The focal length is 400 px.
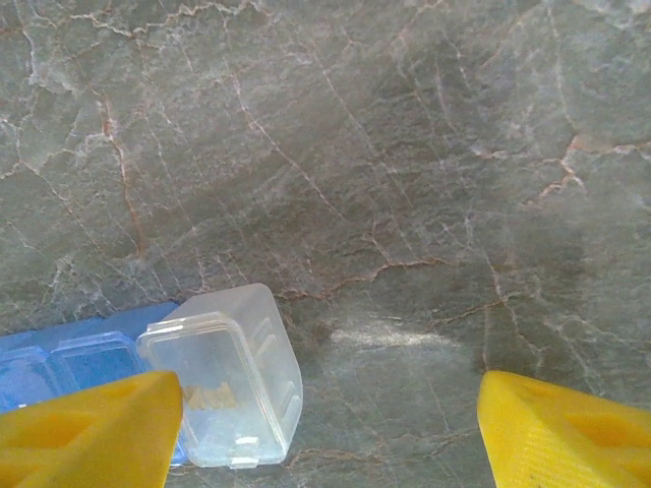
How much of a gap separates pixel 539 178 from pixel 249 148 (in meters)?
0.065

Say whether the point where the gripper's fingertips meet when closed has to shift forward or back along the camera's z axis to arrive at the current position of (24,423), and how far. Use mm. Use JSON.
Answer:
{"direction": "back", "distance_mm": 27}

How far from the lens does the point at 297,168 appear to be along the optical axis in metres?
0.094

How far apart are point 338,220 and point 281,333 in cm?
3.5

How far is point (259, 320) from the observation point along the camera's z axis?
9.6 centimetres

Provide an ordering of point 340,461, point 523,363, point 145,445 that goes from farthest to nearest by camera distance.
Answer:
point 340,461 → point 523,363 → point 145,445

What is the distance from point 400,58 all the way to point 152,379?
0.277 feet

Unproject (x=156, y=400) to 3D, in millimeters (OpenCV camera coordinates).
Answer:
(-35, 32, 80)

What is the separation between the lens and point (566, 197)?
0.083m

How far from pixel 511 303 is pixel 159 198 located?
93 mm

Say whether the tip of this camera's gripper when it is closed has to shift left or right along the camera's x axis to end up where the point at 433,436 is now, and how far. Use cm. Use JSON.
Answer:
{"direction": "right", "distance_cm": 2.8}

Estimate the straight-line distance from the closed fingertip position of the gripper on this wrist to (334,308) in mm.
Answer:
20

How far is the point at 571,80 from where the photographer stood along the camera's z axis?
3.00 inches

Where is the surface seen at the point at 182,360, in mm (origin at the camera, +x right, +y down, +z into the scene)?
(-34, 27, 90)

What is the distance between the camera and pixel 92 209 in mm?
112

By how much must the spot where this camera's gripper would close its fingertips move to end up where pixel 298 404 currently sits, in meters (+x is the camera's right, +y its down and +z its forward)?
(-0.009, 0.009, 0.013)

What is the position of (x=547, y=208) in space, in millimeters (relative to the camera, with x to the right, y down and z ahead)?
(47, -7, 84)

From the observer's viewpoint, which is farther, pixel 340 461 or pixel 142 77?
pixel 340 461

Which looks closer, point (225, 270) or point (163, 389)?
point (163, 389)

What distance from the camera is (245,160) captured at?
9.7cm

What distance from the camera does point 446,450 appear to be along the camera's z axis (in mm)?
110

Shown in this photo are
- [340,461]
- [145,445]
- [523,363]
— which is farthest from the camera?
[340,461]

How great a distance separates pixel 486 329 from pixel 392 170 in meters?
0.045

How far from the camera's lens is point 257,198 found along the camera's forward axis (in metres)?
0.099

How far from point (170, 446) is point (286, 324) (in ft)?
0.128

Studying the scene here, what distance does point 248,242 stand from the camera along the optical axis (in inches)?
4.08
